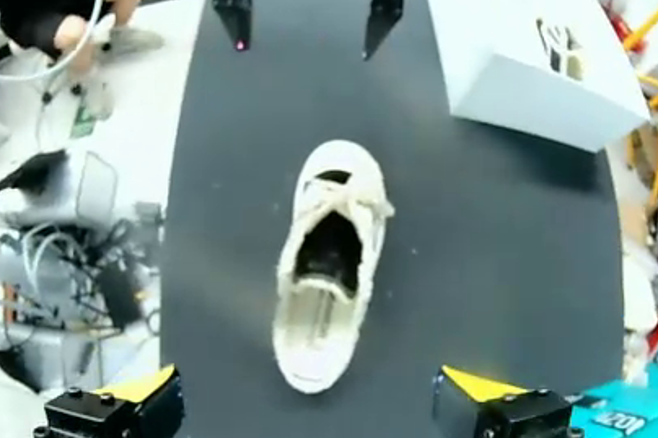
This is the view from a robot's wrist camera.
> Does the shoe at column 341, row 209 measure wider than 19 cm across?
No.
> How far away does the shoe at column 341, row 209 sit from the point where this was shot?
That's 31.6 cm.
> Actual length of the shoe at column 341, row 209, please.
I make the shoe at column 341, row 209 about 25.8 cm.
